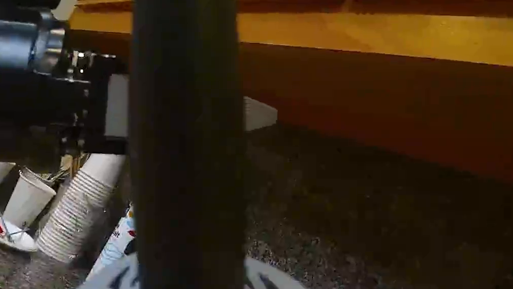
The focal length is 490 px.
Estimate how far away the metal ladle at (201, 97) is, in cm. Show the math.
Real size ≈ 1.9 cm
Edges: (130, 101), (243, 95)
Apparent size = √((243 - 130)² + (101 - 95)²) = 113 px
Distance = focal length · real size / apparent size = 490 · 1.9 / 113 = 8.2 cm
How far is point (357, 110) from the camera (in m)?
0.628
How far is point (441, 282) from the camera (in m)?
0.580
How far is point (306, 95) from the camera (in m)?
0.687
